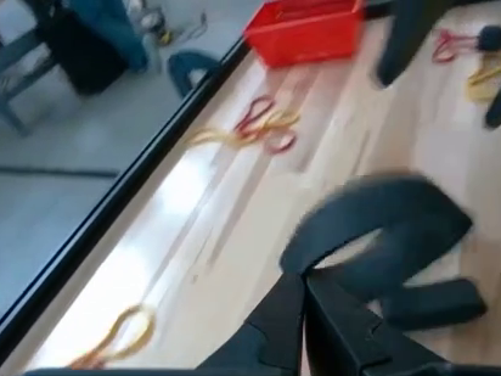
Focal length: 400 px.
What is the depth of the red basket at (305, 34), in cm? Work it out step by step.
Real span ~ 14.4 cm
Edge pixels: (244, 35), (359, 32)
Apparent span = sqrt((359 - 244)**2 + (35 - 32)**2) = 115 px
Depth = focal length * real span / apparent span = 400 * 14.4 / 115 = 50.1 cm
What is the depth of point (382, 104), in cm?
40.7
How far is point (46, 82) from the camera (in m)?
3.77
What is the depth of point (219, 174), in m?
0.40
